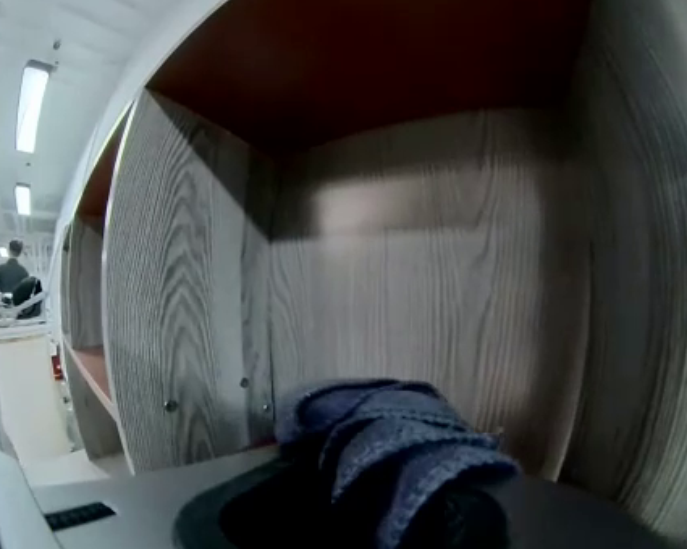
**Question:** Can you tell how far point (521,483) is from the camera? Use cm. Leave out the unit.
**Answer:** 4.1

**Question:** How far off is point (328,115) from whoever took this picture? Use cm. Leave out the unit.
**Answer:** 17.9

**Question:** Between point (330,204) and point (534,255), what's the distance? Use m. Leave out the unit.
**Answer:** 0.155

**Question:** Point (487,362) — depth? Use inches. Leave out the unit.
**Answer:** 5.4

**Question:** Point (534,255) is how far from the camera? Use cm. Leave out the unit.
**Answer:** 13.2

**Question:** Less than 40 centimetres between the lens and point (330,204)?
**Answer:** yes

